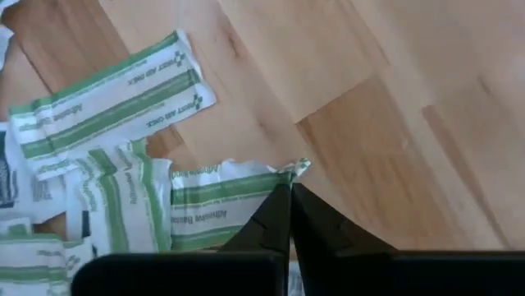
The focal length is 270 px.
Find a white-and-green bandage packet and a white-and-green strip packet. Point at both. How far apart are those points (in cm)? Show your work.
White-and-green bandage packet: pixel (125, 187), depth: about 11.3 cm
White-and-green strip packet: pixel (150, 90), depth: about 11.0 cm
Difference in the image plane: about 4.3 cm
Depth difference = 11.3 - 11.0 = 0.3 cm
Straight-line distance = sqrt(difference in the image plane^2 + depth difference^2) = sqrt(4.3^2 + 0.3^2) = 4.3 cm
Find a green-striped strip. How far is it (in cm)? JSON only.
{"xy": [57, 142], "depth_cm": 11.5}
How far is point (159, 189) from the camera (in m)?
0.112
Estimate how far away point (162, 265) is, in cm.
3.4
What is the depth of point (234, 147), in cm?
11.0
